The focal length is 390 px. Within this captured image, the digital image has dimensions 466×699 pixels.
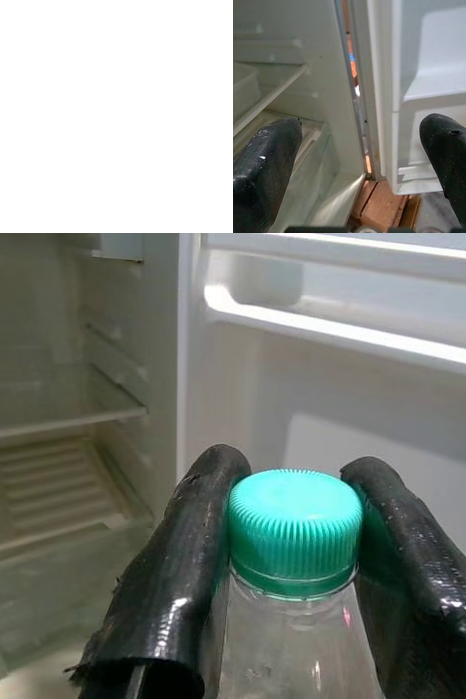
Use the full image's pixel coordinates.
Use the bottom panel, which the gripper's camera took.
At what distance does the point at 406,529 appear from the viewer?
0.07 meters

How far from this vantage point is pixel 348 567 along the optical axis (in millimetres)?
76

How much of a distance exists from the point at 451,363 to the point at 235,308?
0.466 ft

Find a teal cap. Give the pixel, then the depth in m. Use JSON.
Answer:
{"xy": [293, 515], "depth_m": 0.073}

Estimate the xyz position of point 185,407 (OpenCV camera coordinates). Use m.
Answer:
(-0.036, -0.045, 0.302)

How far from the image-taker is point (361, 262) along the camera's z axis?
0.662ft

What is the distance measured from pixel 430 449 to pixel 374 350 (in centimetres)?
10.6

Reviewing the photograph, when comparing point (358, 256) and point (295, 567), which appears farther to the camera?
point (358, 256)

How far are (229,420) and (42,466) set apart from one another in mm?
444

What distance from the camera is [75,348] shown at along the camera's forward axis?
68.0 centimetres

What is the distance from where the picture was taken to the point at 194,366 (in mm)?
289

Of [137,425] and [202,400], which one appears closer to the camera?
[202,400]

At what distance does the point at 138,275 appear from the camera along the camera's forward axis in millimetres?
433

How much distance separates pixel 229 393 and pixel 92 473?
0.41 meters

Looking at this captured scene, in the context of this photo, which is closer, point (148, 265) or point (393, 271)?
point (393, 271)

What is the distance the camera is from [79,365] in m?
0.69

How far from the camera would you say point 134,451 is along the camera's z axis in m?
0.60

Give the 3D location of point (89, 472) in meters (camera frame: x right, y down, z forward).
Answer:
(-0.234, 0.010, 0.656)
